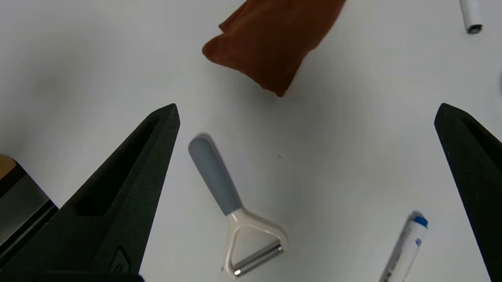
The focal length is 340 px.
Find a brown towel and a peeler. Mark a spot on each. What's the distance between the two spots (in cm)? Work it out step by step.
Brown towel: pixel (280, 25), depth ≈ 34.8 cm
Peeler: pixel (204, 153), depth ≈ 34.6 cm
Offset in the image plane ≈ 15.4 cm
Depth offset = 34.8 - 34.6 = 0.2 cm
Total distance = √(offset in the image plane² + depth offset²) = √(15.4² + 0.2²) = 15.4 cm
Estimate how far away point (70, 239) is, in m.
0.066
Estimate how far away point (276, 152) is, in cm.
35.9
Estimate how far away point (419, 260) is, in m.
0.327
